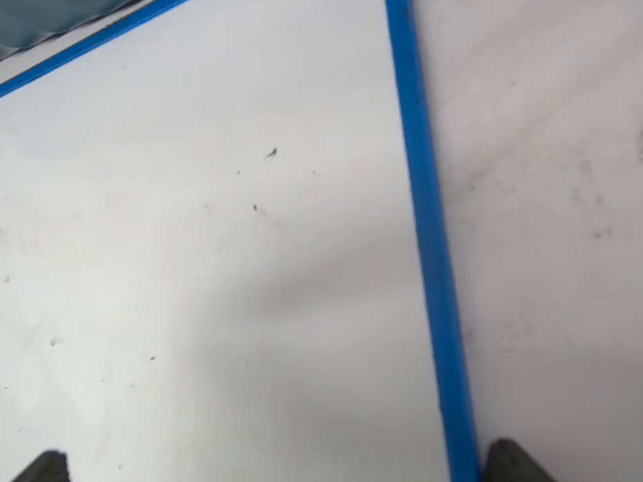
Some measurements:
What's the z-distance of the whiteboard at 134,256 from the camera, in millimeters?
~151 mm
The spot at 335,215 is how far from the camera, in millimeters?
~125 mm
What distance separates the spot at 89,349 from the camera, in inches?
~6.1 in
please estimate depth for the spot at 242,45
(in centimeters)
~14.2 cm
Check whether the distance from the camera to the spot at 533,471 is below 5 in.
yes
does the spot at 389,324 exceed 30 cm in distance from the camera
no
